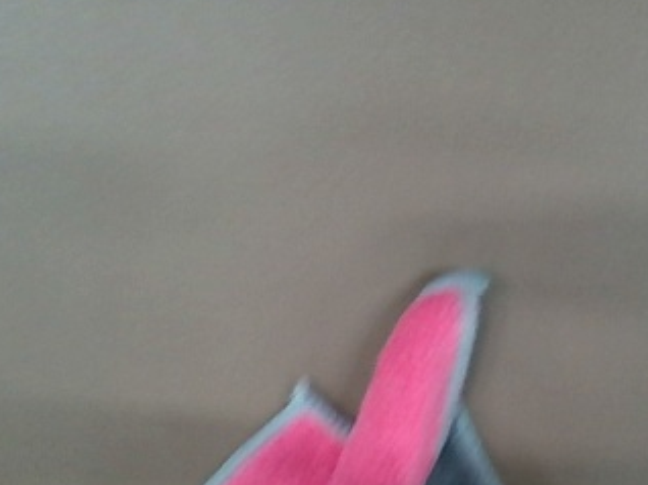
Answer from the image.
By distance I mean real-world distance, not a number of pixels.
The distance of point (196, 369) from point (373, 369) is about 5.6 cm.
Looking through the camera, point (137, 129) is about 24.4 cm away.
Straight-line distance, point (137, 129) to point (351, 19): 7.0 cm.
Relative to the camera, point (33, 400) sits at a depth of 26.1 cm.
